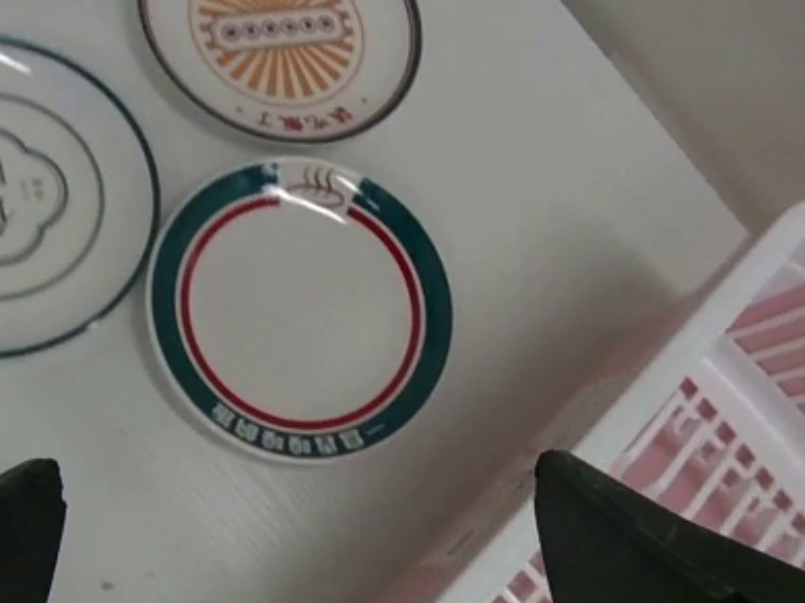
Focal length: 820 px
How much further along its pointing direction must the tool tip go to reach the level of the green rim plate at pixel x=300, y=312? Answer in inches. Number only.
9.6
